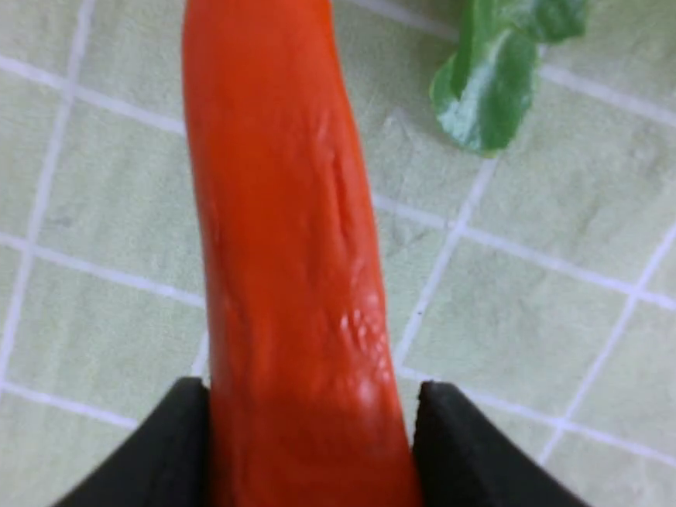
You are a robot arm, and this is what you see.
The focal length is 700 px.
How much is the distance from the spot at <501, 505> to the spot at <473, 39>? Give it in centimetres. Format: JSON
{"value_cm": 10.1}
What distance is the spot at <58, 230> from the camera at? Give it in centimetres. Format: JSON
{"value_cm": 16.4}
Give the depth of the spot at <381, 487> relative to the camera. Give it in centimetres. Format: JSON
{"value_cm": 8.8}
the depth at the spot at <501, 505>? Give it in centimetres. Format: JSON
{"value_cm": 7.9}
